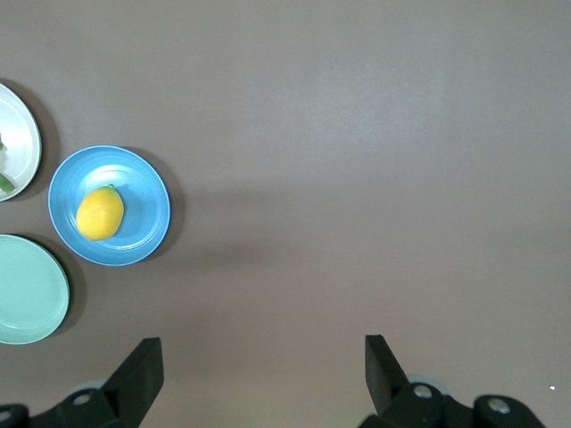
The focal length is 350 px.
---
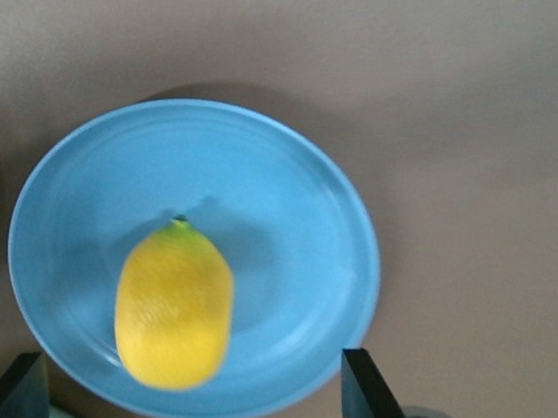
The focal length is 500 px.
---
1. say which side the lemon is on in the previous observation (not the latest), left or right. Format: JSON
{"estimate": "left"}
